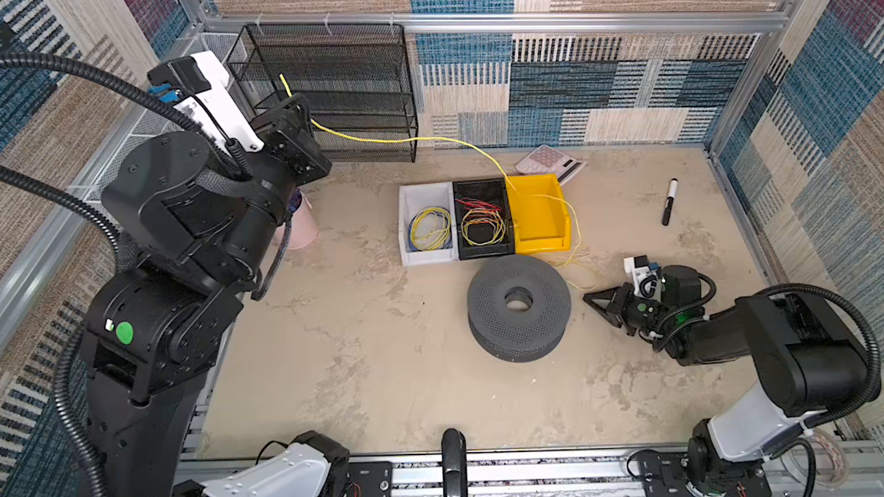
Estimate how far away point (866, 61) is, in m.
0.787
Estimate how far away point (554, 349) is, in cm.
89.2
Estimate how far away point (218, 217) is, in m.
0.325
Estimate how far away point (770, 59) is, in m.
1.048
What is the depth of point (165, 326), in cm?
30.6
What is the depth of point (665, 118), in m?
1.222
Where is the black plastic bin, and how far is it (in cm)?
(482, 207), 101.6 cm
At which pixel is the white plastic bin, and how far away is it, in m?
(427, 224), 1.065 m
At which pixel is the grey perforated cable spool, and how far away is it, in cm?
(537, 329), 84.9 cm
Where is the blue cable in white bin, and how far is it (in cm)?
(430, 228), 101.6 cm
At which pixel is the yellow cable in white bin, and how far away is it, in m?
(431, 227), 1.018 m
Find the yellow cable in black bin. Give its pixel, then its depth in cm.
(499, 226), 103.3 cm
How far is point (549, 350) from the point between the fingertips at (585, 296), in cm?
13.1
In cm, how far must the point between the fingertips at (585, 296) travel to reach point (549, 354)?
13.7
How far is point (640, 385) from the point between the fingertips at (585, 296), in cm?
18.7
